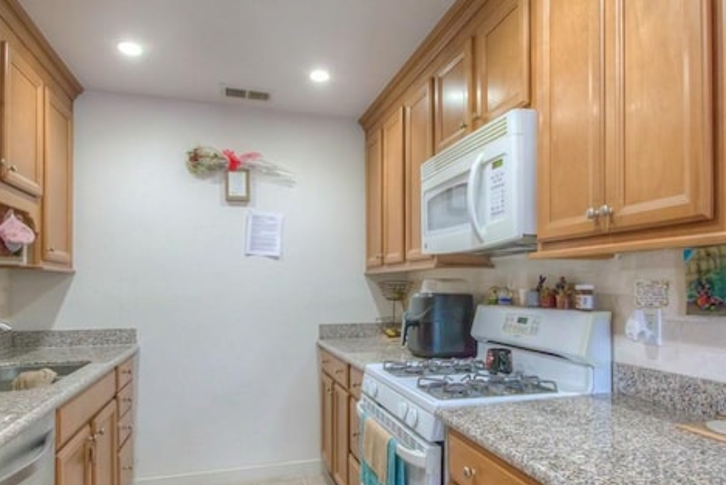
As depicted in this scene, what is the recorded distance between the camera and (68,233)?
312 centimetres

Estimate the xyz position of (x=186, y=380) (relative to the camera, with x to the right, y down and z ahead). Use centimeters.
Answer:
(-110, 87, 326)

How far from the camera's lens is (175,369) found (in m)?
3.26

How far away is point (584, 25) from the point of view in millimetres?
1419

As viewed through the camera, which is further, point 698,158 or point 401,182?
point 401,182

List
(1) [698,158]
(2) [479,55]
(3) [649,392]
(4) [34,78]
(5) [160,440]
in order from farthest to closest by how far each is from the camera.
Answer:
(5) [160,440] > (4) [34,78] > (2) [479,55] > (3) [649,392] > (1) [698,158]

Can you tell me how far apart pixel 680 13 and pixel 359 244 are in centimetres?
267

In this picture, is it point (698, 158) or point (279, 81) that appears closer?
point (698, 158)

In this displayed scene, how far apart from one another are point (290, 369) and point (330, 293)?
57 cm

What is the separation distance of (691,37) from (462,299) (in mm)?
1610

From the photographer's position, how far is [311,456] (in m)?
3.39

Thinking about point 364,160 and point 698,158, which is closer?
point 698,158

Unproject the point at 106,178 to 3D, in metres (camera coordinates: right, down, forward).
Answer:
(-1.54, -0.38, 3.25)

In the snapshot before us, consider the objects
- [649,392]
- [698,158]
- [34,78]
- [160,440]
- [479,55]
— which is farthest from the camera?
[160,440]

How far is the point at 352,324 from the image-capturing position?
3551mm

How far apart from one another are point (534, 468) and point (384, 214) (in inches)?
90.3

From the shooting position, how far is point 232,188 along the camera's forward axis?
3381 mm

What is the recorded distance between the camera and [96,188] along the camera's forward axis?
3.24 metres

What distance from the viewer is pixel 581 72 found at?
4.67 feet

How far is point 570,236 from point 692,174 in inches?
17.6

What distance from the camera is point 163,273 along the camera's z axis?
3294 mm

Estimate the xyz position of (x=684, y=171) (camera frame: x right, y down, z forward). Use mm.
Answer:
(712, -158, 1062)

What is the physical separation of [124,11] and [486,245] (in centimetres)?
183
